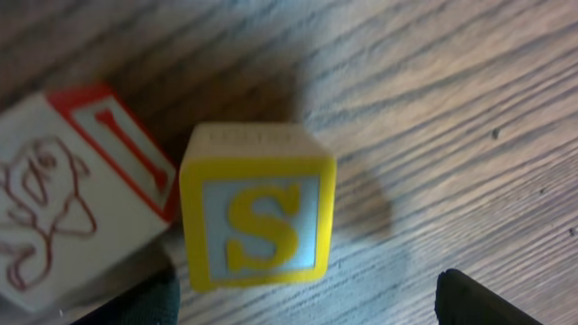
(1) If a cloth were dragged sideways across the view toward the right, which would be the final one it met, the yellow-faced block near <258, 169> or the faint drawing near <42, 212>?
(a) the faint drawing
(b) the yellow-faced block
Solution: (b)
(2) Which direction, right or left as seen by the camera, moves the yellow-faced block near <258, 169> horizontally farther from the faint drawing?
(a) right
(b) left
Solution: (a)
